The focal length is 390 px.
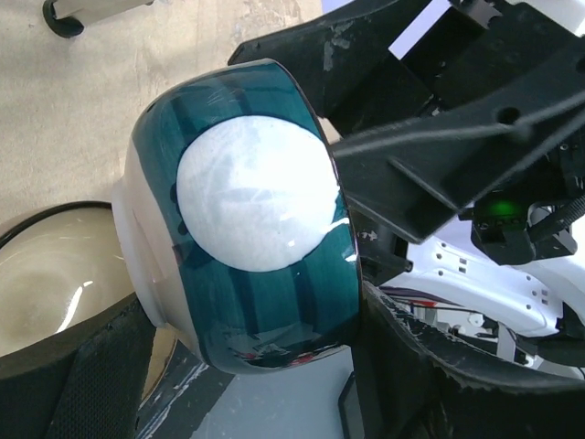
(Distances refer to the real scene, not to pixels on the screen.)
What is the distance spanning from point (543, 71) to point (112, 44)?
26.6 centimetres

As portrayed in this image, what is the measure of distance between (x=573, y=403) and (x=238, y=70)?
11.2 cm

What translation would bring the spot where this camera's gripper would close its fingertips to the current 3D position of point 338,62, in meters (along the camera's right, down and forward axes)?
(0.035, -0.104, 0.047)

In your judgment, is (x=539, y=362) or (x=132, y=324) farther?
(x=539, y=362)

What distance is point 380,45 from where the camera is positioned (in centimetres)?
19.7

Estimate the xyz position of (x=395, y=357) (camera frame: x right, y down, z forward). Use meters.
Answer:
(0.024, 0.033, 0.093)

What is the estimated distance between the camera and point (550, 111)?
13.8 cm

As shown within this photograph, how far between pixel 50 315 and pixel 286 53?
213 millimetres

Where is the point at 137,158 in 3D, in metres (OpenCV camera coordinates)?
(-0.043, -0.017, 0.108)

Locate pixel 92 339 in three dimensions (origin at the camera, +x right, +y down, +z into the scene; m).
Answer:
(-0.045, 0.027, 0.087)

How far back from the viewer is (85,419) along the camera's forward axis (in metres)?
0.08

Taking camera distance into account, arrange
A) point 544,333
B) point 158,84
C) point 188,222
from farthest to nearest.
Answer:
point 544,333, point 158,84, point 188,222

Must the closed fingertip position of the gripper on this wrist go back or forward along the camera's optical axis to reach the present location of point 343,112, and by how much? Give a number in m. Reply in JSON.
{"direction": "forward", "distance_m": 0.068}

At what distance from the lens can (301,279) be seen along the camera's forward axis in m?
0.10

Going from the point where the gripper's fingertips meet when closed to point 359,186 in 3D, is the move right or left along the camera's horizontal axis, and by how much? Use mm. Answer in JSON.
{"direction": "right", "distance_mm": 37}

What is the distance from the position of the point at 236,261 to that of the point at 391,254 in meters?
0.34

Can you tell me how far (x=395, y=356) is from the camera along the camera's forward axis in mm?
93

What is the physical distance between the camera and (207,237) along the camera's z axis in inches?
3.89

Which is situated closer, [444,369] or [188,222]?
[444,369]

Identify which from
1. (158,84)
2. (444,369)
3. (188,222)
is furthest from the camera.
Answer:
(158,84)

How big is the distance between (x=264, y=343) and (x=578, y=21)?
0.563ft

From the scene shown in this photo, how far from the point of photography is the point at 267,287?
0.10 m

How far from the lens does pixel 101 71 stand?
0.27 m

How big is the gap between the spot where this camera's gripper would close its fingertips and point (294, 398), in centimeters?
43.9

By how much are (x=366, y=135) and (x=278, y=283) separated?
0.06 metres

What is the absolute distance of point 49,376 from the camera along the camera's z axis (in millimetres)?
69

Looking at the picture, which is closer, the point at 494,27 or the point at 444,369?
the point at 444,369
